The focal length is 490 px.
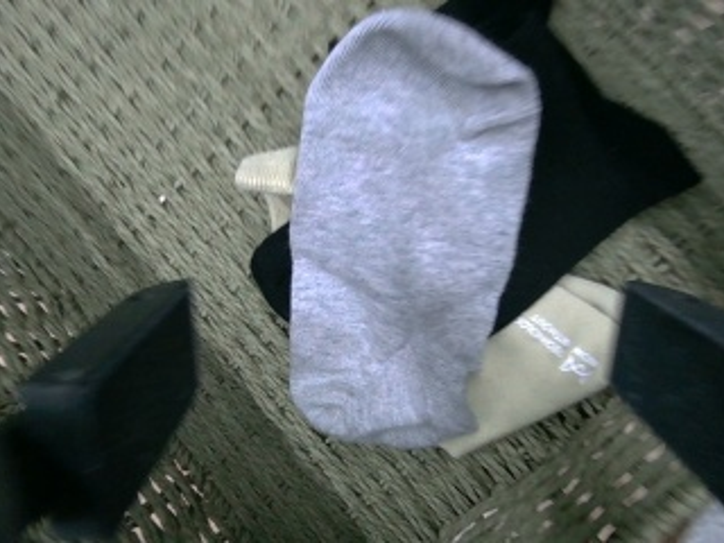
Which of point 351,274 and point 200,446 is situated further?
point 200,446

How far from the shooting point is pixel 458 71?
0.142m

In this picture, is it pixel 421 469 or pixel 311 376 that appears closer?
pixel 311 376

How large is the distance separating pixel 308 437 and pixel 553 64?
0.561ft

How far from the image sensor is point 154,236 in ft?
0.713

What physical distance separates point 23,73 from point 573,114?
0.790ft

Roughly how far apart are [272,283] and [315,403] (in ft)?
0.149

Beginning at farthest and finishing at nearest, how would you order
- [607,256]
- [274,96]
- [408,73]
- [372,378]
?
[274,96] > [607,256] > [372,378] > [408,73]

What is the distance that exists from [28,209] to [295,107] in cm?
13.3

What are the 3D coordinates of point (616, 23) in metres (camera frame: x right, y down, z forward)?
(0.098, -0.095, 0.188)

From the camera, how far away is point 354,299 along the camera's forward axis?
0.533 ft

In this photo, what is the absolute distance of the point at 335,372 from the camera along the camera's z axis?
0.571 ft

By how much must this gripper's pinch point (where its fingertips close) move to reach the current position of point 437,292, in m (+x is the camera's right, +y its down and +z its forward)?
(0.016, 0.001, 0.050)

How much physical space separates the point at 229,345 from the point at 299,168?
0.320ft

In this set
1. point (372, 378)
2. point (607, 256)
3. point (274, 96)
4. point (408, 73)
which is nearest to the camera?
point (408, 73)

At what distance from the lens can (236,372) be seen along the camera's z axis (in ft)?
0.697

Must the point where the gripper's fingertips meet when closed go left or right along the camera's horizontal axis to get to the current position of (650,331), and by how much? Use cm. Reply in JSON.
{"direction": "right", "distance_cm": 3.9}

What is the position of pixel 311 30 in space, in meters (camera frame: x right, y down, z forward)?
(-0.022, -0.103, 0.209)

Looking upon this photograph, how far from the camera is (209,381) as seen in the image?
214mm

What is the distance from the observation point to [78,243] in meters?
0.222

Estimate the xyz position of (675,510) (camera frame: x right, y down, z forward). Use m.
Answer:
(0.077, 0.059, 0.120)

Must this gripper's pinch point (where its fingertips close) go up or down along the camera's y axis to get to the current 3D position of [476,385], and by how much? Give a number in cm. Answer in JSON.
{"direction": "down", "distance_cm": 3.5}

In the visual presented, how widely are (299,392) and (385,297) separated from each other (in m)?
0.053

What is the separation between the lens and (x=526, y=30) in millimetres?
163

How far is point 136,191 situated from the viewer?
0.219 m

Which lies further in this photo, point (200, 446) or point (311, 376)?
point (200, 446)

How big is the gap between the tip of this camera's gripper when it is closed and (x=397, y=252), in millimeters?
44
